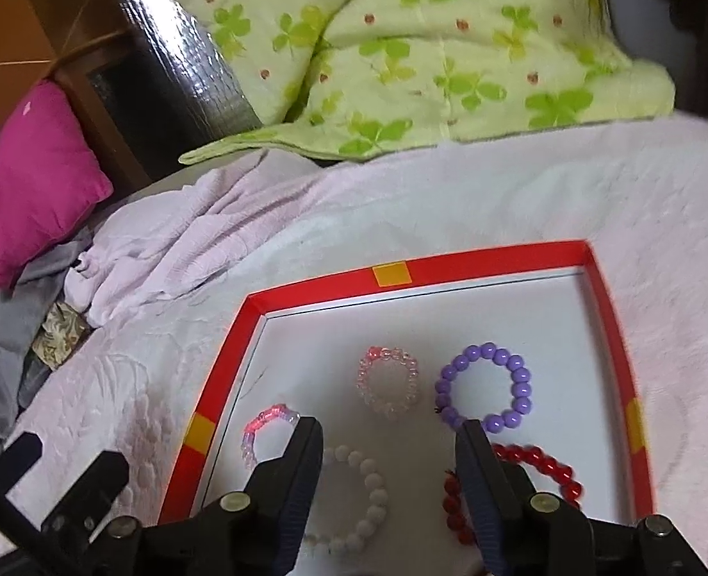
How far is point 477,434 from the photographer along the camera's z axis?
0.328 feet

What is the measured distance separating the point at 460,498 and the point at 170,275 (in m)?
0.449

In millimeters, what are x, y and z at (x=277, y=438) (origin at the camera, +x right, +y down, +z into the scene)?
(-51, 96, 240)

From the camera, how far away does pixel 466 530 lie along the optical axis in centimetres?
15.4

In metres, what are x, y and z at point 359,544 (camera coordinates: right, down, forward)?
(0.001, 0.129, 0.170)

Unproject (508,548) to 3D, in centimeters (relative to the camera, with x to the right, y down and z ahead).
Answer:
(3.1, 5.3, 6.3)

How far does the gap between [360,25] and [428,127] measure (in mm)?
273

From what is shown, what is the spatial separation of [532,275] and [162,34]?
982mm

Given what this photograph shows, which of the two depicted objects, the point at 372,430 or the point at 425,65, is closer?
the point at 372,430

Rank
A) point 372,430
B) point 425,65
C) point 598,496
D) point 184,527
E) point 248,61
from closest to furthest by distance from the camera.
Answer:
point 184,527 → point 598,496 → point 372,430 → point 425,65 → point 248,61

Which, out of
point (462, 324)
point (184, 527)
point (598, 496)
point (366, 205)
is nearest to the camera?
point (184, 527)

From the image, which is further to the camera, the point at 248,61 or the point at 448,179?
the point at 248,61

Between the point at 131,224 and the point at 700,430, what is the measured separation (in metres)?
0.718

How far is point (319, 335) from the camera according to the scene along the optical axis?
0.290 meters

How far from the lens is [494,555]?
0.066m

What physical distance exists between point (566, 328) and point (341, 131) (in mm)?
474

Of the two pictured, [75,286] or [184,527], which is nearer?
[184,527]

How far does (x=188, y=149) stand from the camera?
0.928m

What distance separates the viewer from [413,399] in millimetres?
221

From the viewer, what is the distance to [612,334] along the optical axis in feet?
0.591

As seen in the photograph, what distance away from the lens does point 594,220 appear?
0.280 metres

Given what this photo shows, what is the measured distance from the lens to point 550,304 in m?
0.228

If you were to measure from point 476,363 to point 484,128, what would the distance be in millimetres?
360
